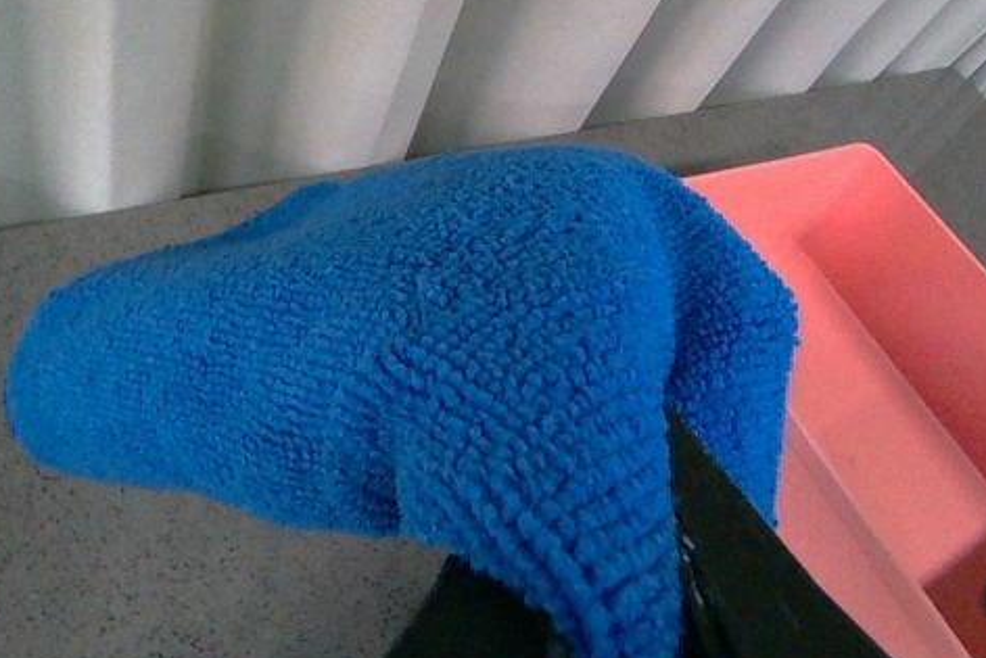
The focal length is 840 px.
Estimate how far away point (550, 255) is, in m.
0.085
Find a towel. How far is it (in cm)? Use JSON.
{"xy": [439, 349], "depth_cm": 7.8}
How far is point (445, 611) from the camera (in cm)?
6.3
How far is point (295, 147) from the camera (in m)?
0.565
